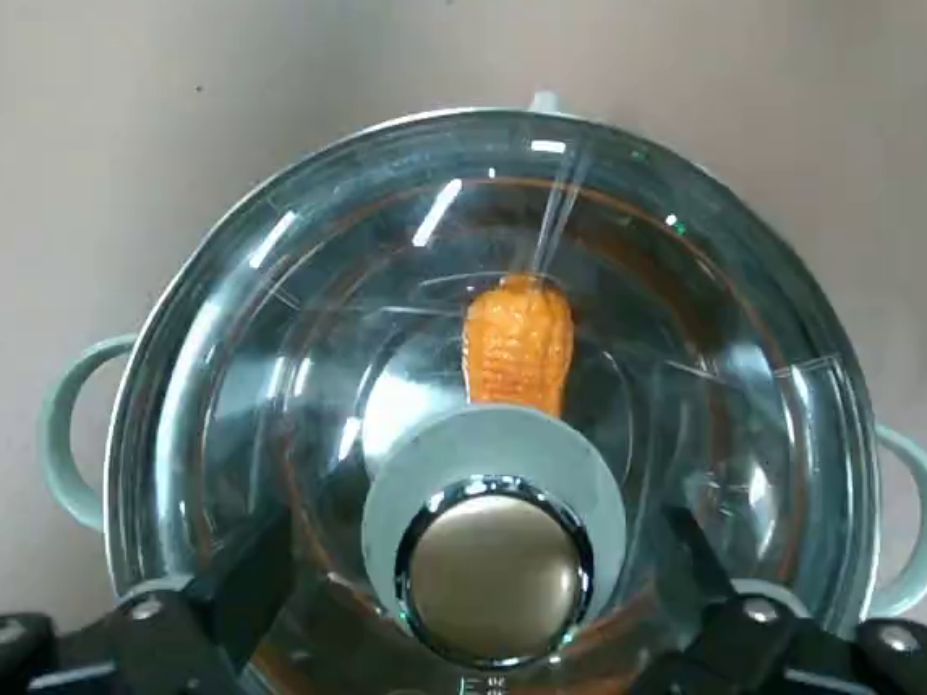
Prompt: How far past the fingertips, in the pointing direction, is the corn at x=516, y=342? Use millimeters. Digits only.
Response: 66

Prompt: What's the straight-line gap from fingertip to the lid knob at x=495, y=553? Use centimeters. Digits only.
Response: 3.9

